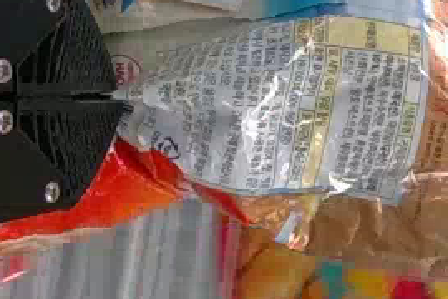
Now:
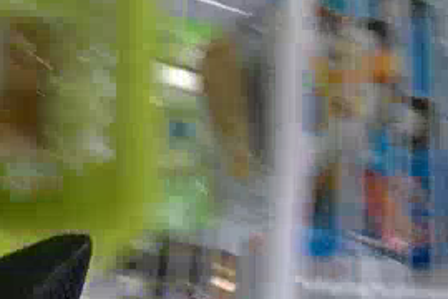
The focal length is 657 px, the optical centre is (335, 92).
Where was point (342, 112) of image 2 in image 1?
hidden
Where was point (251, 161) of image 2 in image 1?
hidden
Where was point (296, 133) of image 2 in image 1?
hidden
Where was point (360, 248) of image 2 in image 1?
hidden
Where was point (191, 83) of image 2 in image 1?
out of view
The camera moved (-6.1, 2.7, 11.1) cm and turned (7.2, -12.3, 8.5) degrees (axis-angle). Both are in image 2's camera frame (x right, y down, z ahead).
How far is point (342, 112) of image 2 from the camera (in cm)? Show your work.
In image 1: hidden, so can't triangulate
Depth by eye ≈ 42.8 cm
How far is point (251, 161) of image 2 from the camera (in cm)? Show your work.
In image 1: hidden, so can't triangulate
Depth by eye ≈ 47.1 cm
